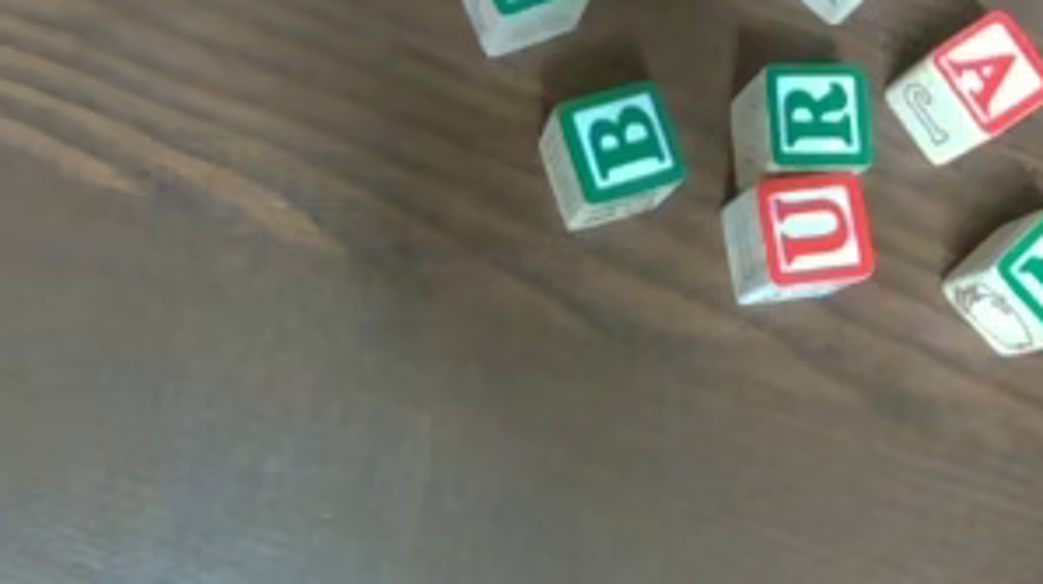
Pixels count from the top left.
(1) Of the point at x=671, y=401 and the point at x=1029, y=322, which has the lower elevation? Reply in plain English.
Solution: Of the point at x=671, y=401 and the point at x=1029, y=322, the point at x=671, y=401 is lower.
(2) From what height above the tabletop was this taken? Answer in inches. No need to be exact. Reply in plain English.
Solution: The lens's height over the tabletop is 13in.
